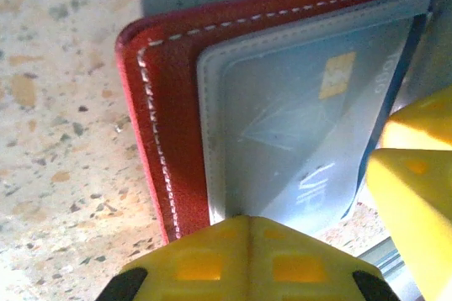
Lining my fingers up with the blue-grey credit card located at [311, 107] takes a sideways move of 1.4cm to the right.
